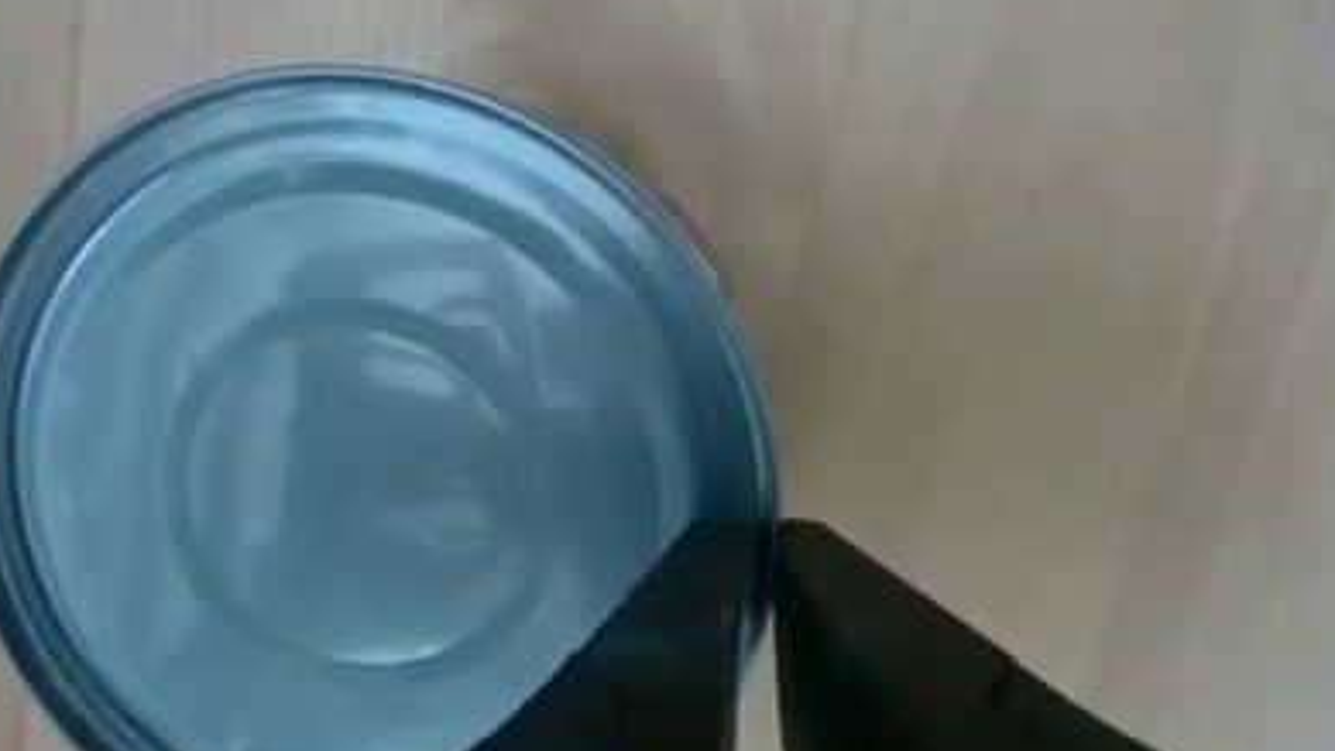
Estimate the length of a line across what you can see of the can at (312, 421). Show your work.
Actual size ≈ 7.6 cm
Endpoints: (11, 651), (631, 179)
Size in the image = √((631 − 11)² + (651 − 179)²) = 779 px
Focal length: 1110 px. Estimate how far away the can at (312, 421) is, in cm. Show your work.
Distance from the camera = focal length × actual size ÷ size in the image = 1110 × 7.6 ÷ 779 = 10.8 cm
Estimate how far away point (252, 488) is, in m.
0.108
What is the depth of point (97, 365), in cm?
10.5
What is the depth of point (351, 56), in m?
0.127
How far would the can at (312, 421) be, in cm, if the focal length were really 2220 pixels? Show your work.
Distance from the camera = focal length × actual size ÷ size in the image = 2220 × 7.6 ÷ 779 = 21.7 cm
